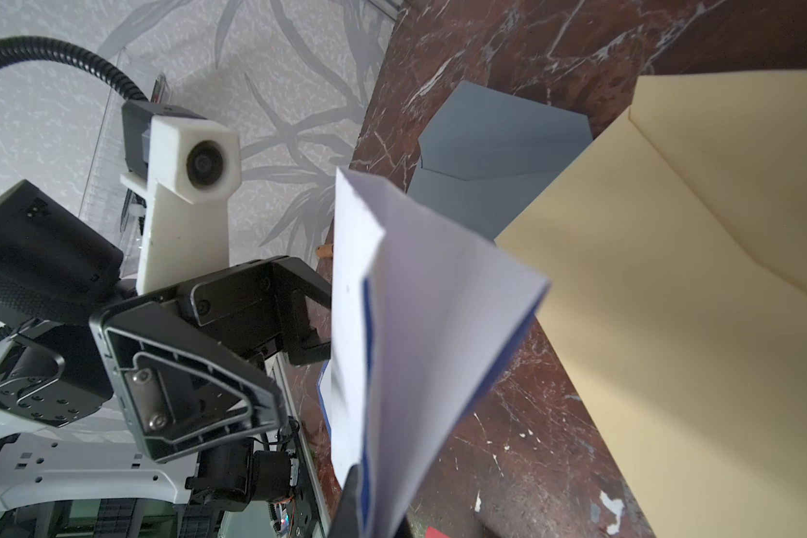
Q1. In which lateral direction, left or right, does the envelope located at (681, 234) sit relative to the gripper?
1: left
2: right
A1. 2

Q2. How far does the TCP still need to travel forward to reach the level of the envelope located at (681, 234)?
1: 9.6 centimeters
2: 4.8 centimeters
A2. 1

